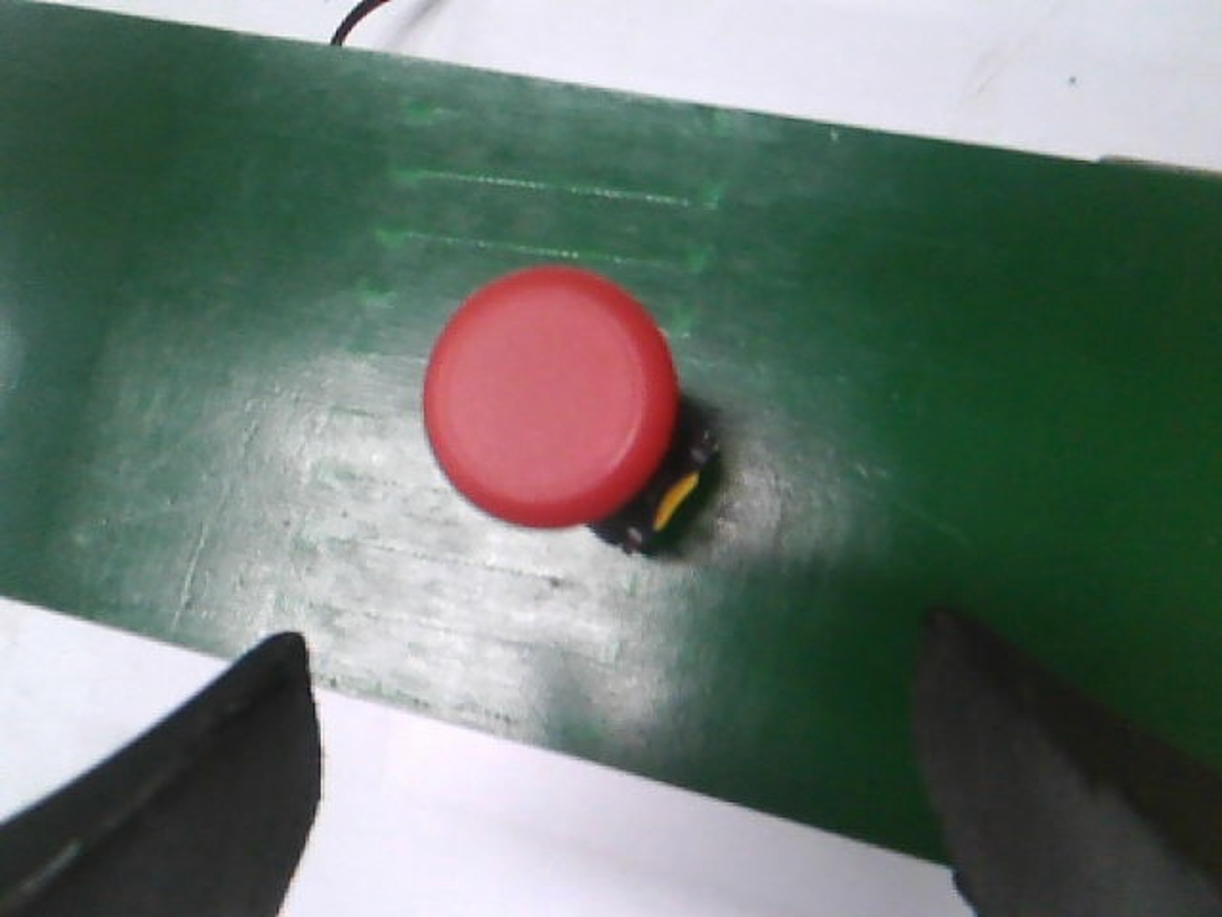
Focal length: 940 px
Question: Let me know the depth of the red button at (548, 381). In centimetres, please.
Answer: 14.0 cm, roughly.

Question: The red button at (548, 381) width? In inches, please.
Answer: About 1.5 in, judging by the image.

